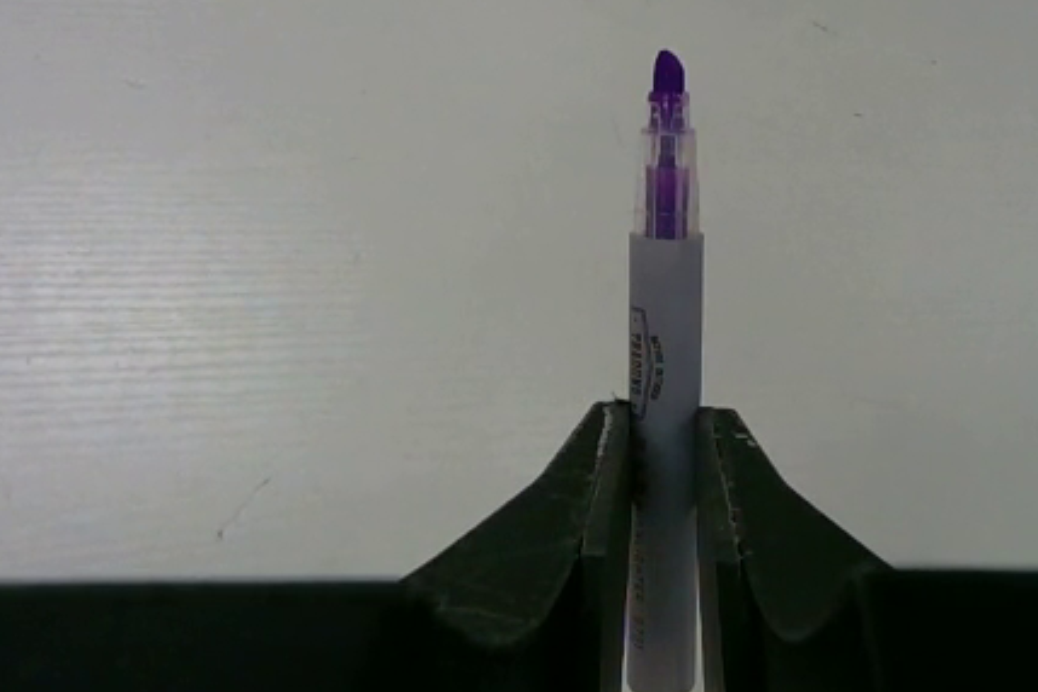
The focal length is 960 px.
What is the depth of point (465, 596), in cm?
7.5
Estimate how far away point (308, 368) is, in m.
0.288
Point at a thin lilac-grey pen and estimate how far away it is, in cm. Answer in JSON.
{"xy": [666, 238], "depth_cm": 13.7}
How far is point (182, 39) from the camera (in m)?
0.302
